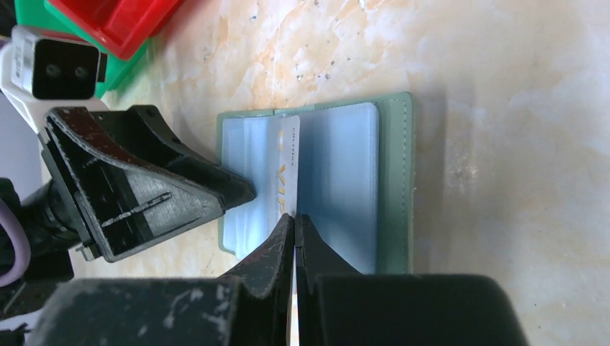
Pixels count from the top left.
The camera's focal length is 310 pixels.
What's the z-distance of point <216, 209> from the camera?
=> Somewhere near 172 millimetres.
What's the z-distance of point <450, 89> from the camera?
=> Somewhere near 131 millimetres.
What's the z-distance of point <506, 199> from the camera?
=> Somewhere near 120 millimetres.
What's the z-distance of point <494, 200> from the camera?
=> Somewhere near 123 millimetres.
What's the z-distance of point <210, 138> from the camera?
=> Somewhere near 247 millimetres.
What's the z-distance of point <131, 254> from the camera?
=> Somewhere near 188 millimetres.
